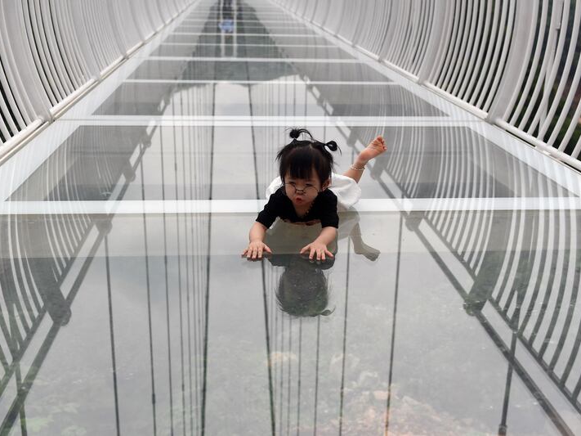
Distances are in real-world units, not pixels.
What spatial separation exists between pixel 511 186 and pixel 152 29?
442 inches

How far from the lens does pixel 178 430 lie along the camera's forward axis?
1918 mm

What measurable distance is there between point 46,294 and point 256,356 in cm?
100

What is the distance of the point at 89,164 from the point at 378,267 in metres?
2.39

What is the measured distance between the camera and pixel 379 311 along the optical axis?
8.53 ft

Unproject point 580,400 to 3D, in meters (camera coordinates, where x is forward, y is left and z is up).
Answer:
(2.09, -0.88, -0.55)

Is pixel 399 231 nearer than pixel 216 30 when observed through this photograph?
Yes

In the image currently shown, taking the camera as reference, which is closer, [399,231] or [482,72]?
[399,231]

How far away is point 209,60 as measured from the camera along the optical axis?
1028cm

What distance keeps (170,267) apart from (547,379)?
159 cm

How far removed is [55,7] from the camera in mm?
6964

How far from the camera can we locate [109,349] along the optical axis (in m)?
2.32

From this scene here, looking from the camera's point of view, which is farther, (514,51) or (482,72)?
(482,72)

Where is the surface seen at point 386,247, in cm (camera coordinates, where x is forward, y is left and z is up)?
(328, -46, -14)

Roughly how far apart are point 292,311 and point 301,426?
705mm

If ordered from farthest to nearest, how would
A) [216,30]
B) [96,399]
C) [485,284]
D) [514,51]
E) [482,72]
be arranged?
[216,30] → [482,72] → [514,51] → [485,284] → [96,399]

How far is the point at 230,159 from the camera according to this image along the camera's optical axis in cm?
480

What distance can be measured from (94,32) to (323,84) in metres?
2.85

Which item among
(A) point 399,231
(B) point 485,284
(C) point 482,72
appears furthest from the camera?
(C) point 482,72

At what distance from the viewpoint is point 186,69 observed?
9.17m

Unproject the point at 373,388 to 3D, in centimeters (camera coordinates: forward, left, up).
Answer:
(211, -25, -52)

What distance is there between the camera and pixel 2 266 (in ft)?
9.91

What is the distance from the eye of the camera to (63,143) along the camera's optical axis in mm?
5146
